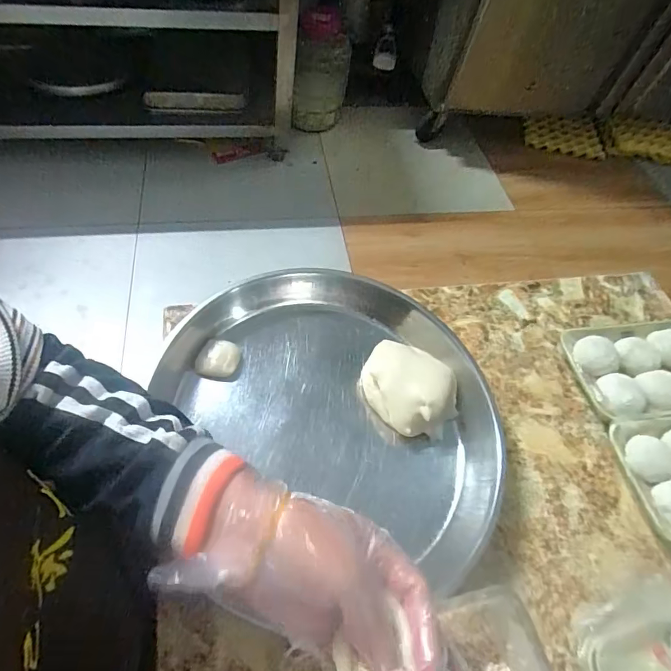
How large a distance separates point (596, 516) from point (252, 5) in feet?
4.447

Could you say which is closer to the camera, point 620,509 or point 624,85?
point 620,509

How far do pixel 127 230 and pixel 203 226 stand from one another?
21.6 centimetres

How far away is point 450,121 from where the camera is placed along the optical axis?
148.9 centimetres

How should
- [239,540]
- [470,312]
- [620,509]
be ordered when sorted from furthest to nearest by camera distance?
[470,312] → [620,509] → [239,540]

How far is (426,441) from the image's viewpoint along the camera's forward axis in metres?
0.491

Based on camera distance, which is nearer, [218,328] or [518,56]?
[218,328]

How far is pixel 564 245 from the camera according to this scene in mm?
1391

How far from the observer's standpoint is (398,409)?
0.476 metres

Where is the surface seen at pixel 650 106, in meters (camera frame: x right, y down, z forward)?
(1.046, -0.771, 1.499)

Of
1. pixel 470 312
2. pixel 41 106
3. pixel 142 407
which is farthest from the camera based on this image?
pixel 41 106

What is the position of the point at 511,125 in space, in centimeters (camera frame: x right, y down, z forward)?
(60.8, -73.4, 153.2)

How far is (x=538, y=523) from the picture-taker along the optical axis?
1.547 feet

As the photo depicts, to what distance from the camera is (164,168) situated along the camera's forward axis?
136.9 cm

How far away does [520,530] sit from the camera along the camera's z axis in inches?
18.29

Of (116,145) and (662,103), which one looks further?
(662,103)

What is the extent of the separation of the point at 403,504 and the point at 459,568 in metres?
0.073

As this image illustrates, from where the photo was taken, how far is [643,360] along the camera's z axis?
55.8 centimetres

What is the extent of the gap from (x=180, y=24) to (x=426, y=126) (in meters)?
0.852

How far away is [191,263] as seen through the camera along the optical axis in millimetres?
1264

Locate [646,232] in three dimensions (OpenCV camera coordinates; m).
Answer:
(0.999, -0.340, 1.486)

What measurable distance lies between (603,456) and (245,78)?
1.300 m

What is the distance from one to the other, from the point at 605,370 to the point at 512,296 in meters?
0.140
